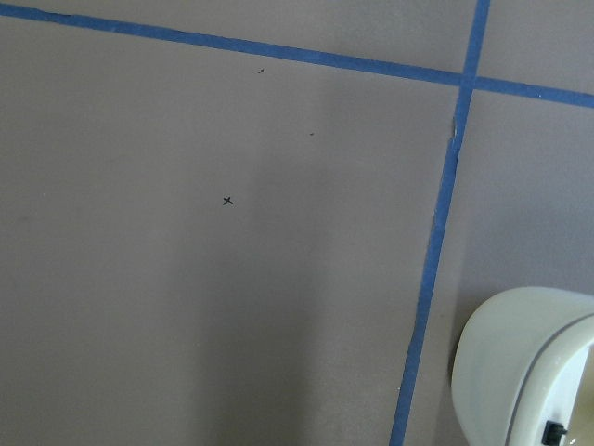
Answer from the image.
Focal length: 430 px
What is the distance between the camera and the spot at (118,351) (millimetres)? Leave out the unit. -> 353
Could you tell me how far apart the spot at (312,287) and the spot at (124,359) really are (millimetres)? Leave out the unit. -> 166
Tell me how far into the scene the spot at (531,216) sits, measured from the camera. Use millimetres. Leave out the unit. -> 326
